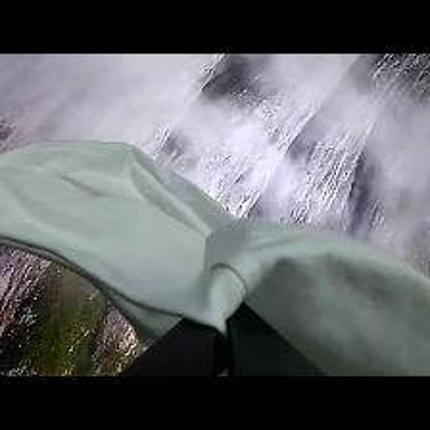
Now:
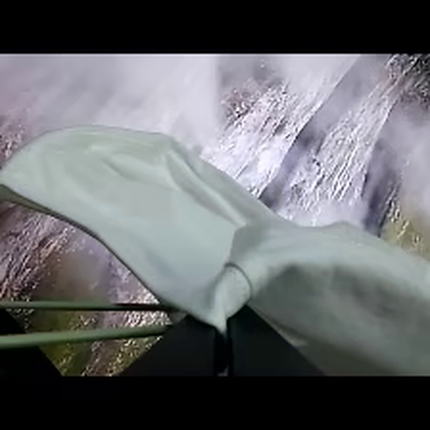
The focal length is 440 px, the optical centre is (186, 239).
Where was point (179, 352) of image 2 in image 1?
on the gripper
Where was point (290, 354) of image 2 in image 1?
on the gripper
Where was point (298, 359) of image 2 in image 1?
on the gripper
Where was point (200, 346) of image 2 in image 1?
on the gripper
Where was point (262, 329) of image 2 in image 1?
on the gripper
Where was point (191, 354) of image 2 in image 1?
on the gripper
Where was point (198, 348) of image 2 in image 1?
on the gripper
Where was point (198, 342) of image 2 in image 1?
on the gripper
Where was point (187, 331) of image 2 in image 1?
on the gripper
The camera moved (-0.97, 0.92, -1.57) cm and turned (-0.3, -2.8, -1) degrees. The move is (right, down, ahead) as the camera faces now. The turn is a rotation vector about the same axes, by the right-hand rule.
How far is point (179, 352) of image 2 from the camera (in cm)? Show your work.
In image 1: it moves with the camera, so can't triangulate
Depth by eye ≈ 11.4 cm
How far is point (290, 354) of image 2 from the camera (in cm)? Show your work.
In image 1: it moves with the camera, so can't triangulate
Depth by eye ≈ 11.3 cm
